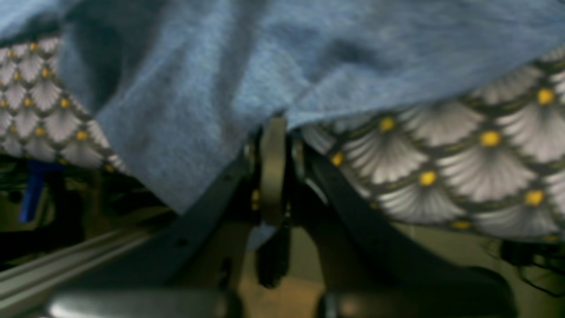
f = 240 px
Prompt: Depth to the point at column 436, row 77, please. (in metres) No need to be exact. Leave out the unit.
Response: 0.11

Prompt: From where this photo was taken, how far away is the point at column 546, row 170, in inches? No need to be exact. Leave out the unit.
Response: 4

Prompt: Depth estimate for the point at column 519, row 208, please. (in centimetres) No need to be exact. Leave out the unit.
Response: 11

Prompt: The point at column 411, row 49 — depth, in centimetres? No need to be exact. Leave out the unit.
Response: 11

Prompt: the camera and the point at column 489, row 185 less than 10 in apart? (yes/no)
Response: Yes

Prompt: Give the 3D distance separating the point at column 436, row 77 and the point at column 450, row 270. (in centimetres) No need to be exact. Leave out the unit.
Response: 9

